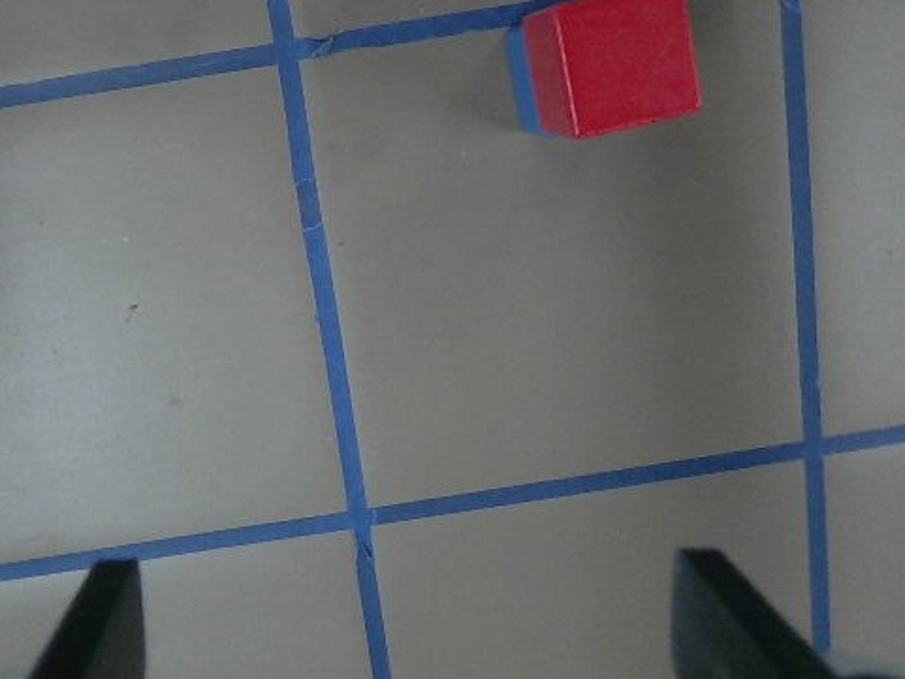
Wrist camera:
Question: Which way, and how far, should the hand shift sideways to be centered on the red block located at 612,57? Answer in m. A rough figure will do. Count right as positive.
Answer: 0.09

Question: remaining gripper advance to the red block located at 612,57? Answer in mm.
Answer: 178

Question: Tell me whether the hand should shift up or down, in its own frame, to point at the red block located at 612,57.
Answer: up

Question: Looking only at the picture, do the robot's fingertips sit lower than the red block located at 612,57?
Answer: yes

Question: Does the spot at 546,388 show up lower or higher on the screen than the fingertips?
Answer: higher

